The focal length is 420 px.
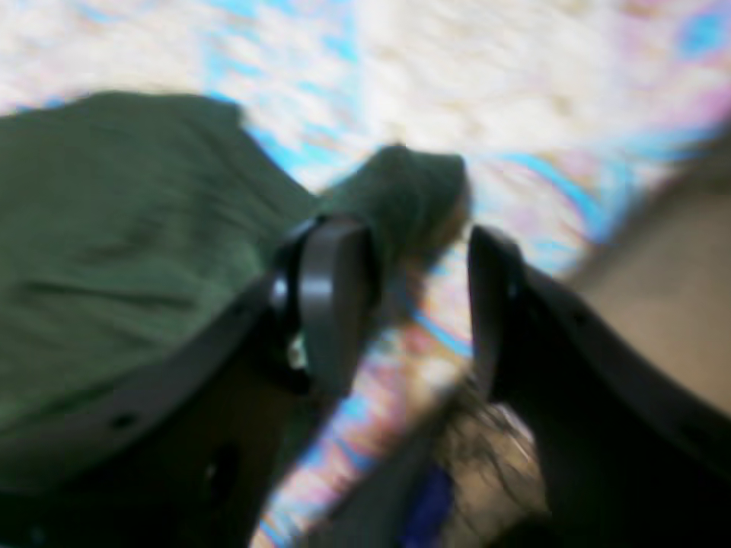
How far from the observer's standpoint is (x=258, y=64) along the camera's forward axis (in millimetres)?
197

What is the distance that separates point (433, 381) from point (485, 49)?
0.464 ft

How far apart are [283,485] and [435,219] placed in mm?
175

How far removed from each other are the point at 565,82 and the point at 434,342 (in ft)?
0.384

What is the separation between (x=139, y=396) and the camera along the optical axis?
0.215 ft

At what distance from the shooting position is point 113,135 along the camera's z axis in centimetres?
21.6

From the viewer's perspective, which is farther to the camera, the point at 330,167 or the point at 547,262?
the point at 330,167

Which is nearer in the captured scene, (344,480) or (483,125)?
(483,125)

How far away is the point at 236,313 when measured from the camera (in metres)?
0.087

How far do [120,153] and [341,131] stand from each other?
0.367 feet

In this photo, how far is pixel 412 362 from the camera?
0.193 metres

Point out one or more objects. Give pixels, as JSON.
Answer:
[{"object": "T-shirt", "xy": [406, 190]}]

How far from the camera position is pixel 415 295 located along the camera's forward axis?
18.6 cm

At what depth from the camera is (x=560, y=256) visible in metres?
0.158

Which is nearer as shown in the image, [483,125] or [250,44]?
[483,125]

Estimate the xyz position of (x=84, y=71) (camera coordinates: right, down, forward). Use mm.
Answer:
(-151, -110, 242)

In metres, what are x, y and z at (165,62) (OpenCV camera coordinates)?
(-0.099, -0.106, 0.218)

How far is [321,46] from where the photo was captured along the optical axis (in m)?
0.183
